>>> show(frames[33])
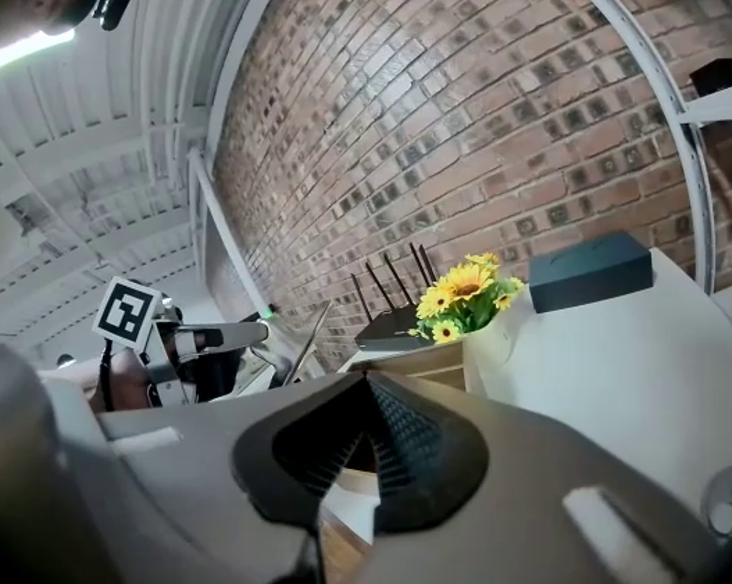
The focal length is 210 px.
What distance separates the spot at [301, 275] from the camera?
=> 117.2 cm
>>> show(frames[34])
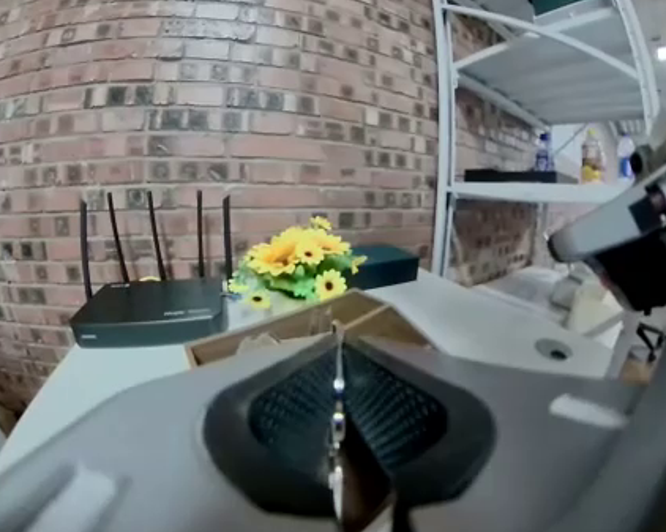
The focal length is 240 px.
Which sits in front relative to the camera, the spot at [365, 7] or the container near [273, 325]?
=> The container near [273, 325]
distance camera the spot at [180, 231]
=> 48.7 cm
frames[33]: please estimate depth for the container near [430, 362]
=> 28.0 cm
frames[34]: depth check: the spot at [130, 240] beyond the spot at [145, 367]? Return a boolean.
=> True
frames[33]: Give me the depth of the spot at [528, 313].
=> 37.1 cm
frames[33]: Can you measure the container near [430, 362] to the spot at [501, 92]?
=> 56.6 cm
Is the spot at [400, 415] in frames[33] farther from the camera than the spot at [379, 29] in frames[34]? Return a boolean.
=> False
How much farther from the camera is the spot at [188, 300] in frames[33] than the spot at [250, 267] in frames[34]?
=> 307.9 cm
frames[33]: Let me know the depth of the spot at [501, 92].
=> 28.8 cm
